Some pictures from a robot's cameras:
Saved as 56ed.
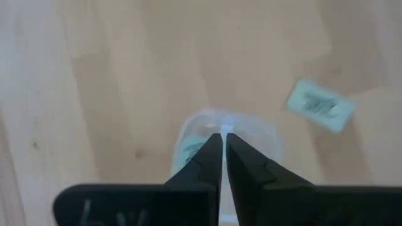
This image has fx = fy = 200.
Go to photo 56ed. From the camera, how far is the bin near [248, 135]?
Roughly 8.7 inches.
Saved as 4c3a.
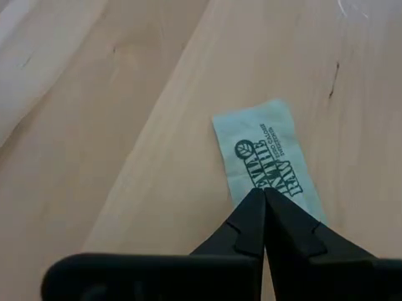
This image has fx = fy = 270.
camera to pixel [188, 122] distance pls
Roughly 4.9 inches.
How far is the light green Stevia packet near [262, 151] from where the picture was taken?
Roughly 4.6 inches.
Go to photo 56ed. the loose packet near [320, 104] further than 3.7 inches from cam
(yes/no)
Yes.
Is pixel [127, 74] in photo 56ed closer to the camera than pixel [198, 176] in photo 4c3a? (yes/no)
No.
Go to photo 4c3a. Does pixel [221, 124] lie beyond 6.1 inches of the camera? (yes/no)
No.
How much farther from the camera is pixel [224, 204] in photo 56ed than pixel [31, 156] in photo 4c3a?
3.7 inches.
